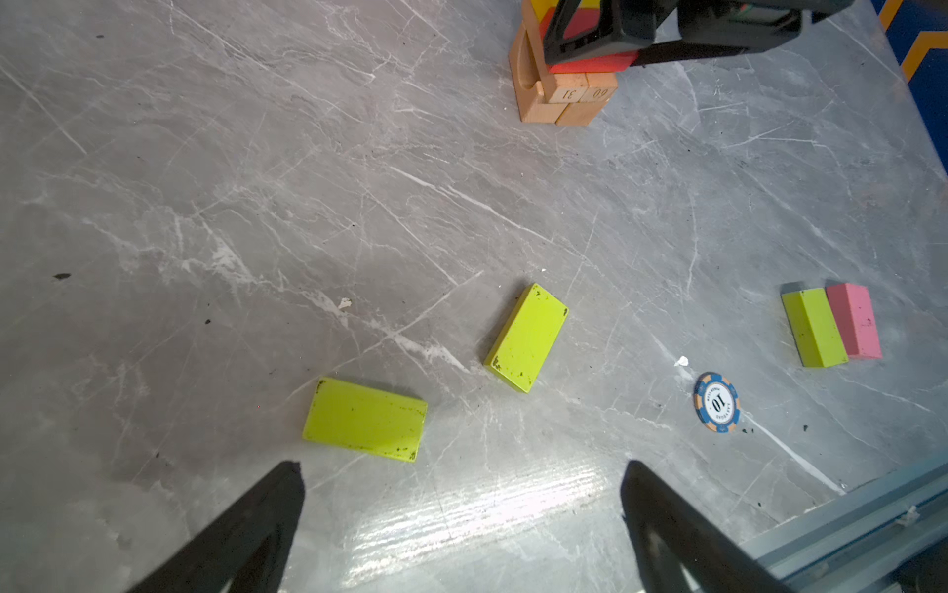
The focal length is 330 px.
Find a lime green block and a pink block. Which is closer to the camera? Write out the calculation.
Lime green block: pixel (360, 418), depth ≈ 17.7 cm
Pink block: pixel (850, 303), depth ≈ 29.3 cm
Comparison: 17.7 < 29.3
Closer to the camera: lime green block
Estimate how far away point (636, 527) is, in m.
0.089
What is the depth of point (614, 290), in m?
0.252
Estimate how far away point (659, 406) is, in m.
0.241
